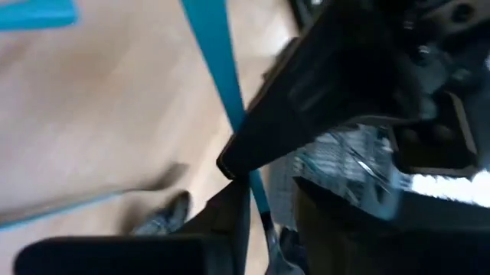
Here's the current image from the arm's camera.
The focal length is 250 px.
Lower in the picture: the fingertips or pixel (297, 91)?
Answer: the fingertips
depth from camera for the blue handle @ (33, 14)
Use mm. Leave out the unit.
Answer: 155
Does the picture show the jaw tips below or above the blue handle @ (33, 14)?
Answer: below
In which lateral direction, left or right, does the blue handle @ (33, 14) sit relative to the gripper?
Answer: left
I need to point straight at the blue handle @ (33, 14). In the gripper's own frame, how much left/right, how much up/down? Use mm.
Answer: 145 left / 74 up
